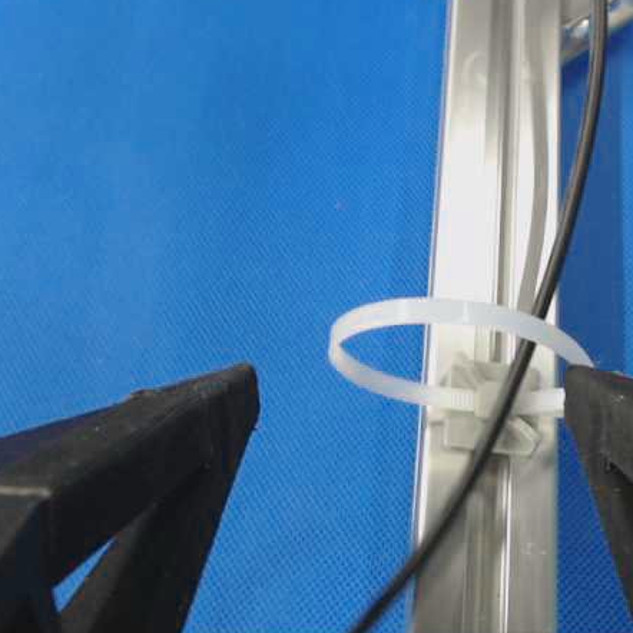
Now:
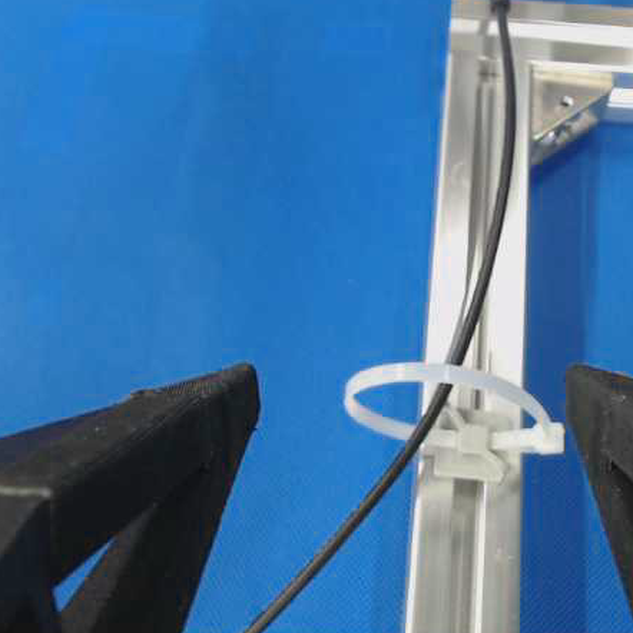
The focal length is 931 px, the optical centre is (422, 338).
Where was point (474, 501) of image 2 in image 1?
[496, 480]
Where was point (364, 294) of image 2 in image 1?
[355, 219]
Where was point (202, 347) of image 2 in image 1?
[154, 284]
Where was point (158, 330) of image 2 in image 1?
[99, 262]
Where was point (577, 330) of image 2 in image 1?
[617, 264]
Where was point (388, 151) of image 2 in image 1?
[384, 46]
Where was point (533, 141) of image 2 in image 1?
[564, 30]
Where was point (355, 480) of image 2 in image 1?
[344, 449]
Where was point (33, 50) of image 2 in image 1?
out of view
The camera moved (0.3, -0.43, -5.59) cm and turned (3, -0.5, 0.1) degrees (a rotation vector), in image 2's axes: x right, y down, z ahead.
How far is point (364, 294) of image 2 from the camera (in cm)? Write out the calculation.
Match in image 1: (355, 219)
Lens distortion: small
Without the rotation = (355, 219) rotated by (-3, 0.5, -0.1) degrees = (363, 268)
Shift in y = 268 − 294 = -26 px
Pixels from centre = 268 − 338 = -70 px
Depth = (focal length × move down − pixels from centre × move ahead) / shift = (931 × (-0.43) − (-70) × (-5.59)) / (-26) = (-400.33 − 391.3) / (-26) = -791.63 / (-26) = 30.4 cm
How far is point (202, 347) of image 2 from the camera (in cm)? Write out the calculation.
Match in image 1: (154, 284)
Lens distortion: small
Without the rotation = (154, 284) rotated by (-3, 0.5, -0.1) degrees = (163, 333)
Shift in x = 163 − 202 = -39 px
Pixels from centre = 163 − 422 = -259 px
Depth = (focal length × move right − pixels from centre × move ahead) / shift = (931 × 0.3 − (-259) × (-5.59)) / (-39) = (279.3 − 1447.81) / (-39) = -1168.51 / (-39) = 30.0 cm
